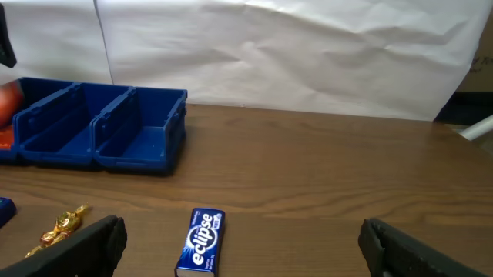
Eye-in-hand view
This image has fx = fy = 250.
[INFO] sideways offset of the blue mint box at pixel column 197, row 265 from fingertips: Left: 4.5 centimetres
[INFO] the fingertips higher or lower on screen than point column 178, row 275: Higher
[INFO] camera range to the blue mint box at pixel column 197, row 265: 23.1 centimetres
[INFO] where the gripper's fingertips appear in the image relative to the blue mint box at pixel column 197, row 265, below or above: Above
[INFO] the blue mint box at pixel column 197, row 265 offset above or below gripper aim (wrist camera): Down: 13.6 centimetres
